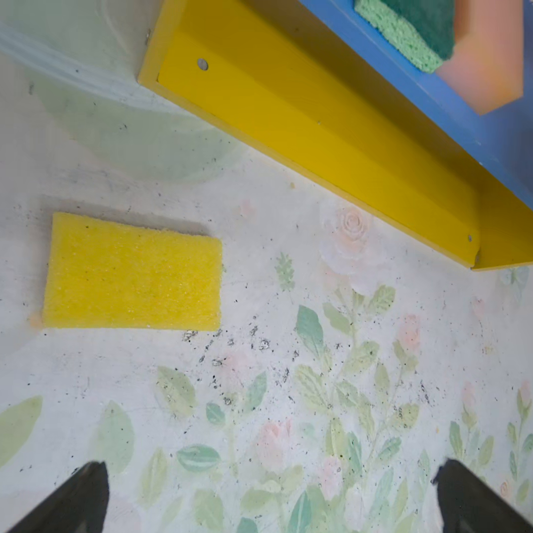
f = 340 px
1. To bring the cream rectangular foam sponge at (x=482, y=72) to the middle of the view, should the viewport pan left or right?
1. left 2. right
2
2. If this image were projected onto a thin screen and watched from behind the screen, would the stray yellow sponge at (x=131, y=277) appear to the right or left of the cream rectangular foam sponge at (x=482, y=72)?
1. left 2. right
2
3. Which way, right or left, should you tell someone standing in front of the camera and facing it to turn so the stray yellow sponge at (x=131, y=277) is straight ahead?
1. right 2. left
1
